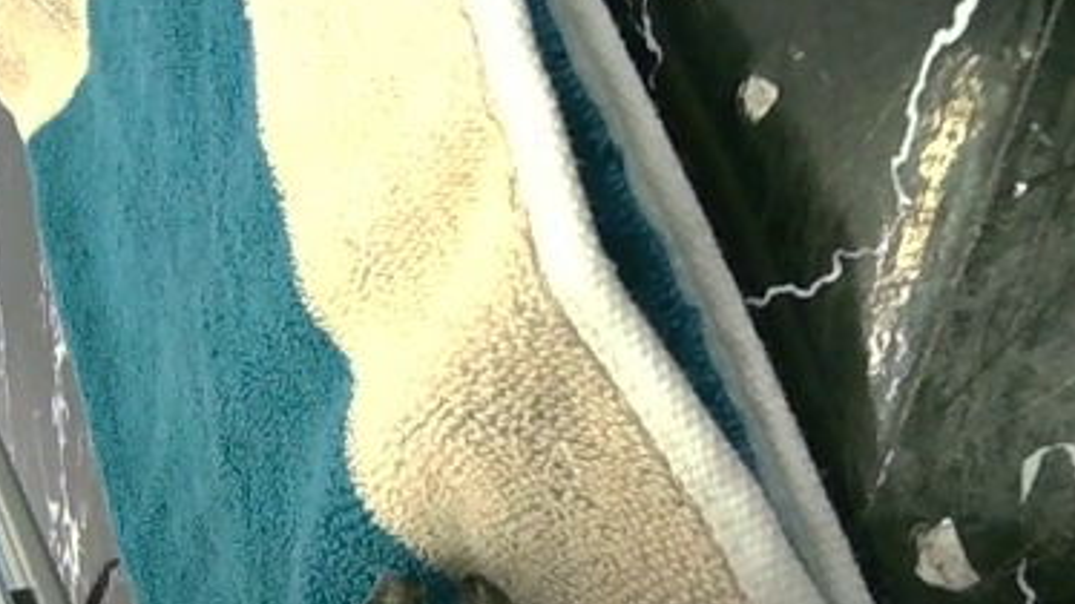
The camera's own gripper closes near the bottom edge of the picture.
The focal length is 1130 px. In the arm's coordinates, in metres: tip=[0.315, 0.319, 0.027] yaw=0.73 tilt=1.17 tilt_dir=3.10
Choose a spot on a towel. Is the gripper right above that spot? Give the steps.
Towel: at (403, 314)
Where the gripper would land: (437, 601)
Gap right in the picture ≈ -0.002 m
Gap up in the picture ≈ 0.038 m
Picture right, in the arm's axes = (cos(yaw), sin(yaw)) = (cos(0.73), sin(0.73)) = (0.745, 0.667)
Picture up, in the arm's axes = (-sin(yaw), cos(yaw)) = (-0.667, 0.745)
Move = gap right × picture right + gap up × picture up = -0.002 × (0.745, 0.667) + 0.038 × (-0.667, 0.745) = (-0.027, 0.027) m
Goal = tip + move = (0.315, 0.319) + (-0.027, 0.027) = (0.288, 0.346) m
Length of the move = √((-0.027)² + 0.027²) = 0.038 m
Lined up (within 0.02 m)? 0.038 ≥ 0.02, so no
